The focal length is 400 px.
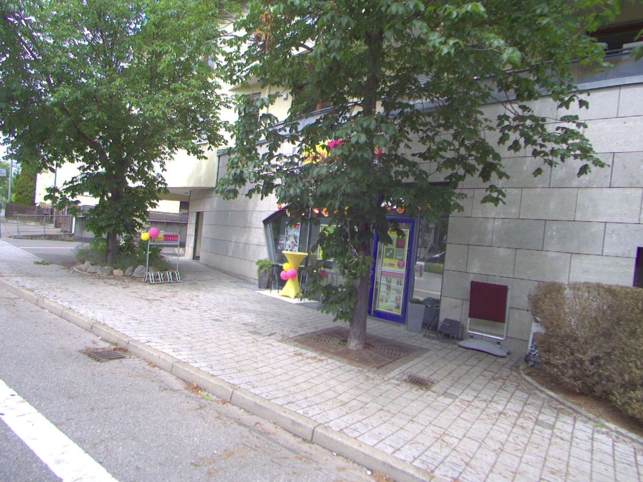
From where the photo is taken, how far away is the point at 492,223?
7.37 m

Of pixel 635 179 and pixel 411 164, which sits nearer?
pixel 411 164

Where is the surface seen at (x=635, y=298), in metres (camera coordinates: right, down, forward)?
(3.51, 0.63, 4.63)

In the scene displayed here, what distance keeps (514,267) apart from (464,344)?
1570 mm

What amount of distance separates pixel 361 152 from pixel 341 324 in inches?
175

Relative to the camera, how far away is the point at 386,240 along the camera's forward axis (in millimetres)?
6067

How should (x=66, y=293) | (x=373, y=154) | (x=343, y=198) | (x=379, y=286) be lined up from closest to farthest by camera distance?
(x=373, y=154), (x=343, y=198), (x=66, y=293), (x=379, y=286)

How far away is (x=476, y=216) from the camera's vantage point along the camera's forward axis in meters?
7.55

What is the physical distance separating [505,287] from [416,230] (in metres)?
2.17

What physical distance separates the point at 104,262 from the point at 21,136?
4417 millimetres

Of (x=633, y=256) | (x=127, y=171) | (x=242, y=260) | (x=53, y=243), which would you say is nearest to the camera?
(x=633, y=256)

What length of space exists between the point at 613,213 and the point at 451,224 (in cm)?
245

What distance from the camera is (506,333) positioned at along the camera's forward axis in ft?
23.2

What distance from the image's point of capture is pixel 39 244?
52.3ft

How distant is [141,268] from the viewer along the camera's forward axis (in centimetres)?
1061

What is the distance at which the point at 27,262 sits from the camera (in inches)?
452

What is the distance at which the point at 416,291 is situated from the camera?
8343 mm

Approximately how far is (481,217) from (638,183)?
223 centimetres

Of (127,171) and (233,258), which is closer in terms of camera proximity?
(127,171)

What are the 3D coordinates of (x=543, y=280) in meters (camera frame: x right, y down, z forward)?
(3.71, 0.63, 6.86)

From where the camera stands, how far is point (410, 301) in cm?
841

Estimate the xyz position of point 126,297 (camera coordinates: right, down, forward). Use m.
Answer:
(-4.06, 1.14, 8.03)

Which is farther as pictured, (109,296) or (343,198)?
(109,296)
